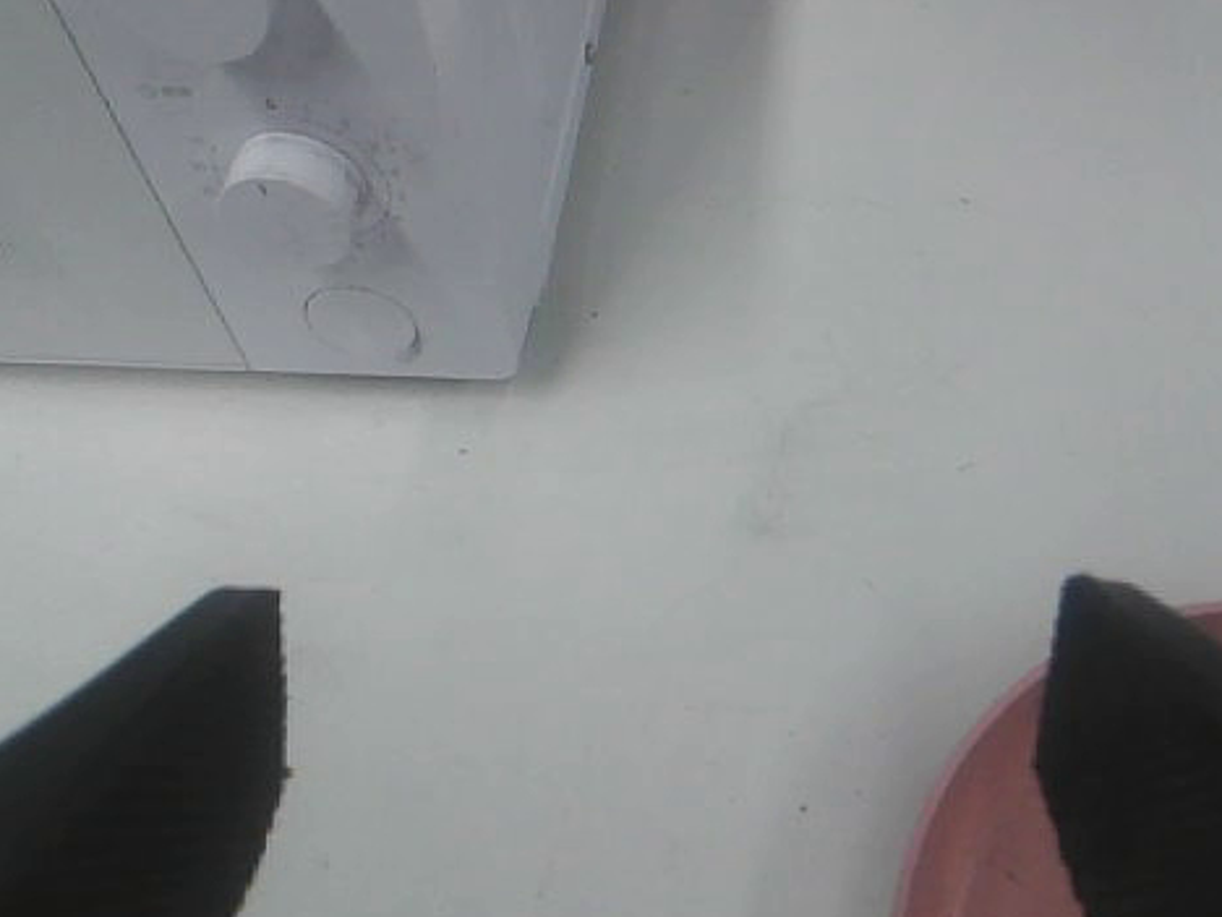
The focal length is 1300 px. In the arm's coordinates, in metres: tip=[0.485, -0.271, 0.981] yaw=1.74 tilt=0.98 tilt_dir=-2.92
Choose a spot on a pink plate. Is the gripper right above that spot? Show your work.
Pink plate: pixel (990, 897)
Spot straight below the gripper: below the image
Offset right in the image ≈ 0.071 m
Offset up in the image ≈ 0.031 m
Image right, in the arm's axes = (cos(yaw), sin(yaw)) = (cos(1.74), sin(1.74)) = (-0.168, 0.986)
Image up, in the arm's axes = (-sin(yaw), cos(yaw)) = (-0.986, -0.168)
Move = offset right × image right + offset up × image up = 0.071 × (-0.168, 0.986) + 0.031 × (-0.986, -0.168) = (-0.042, 0.065) m
New position = tip + move = (0.485, -0.271) + (-0.042, 0.065) = (0.443, -0.206) m
Distance to move = √((-0.042)² + 0.065²) = 0.077 m
Lined up (within 0.02 m)? 0.077 ≥ 0.02, so no
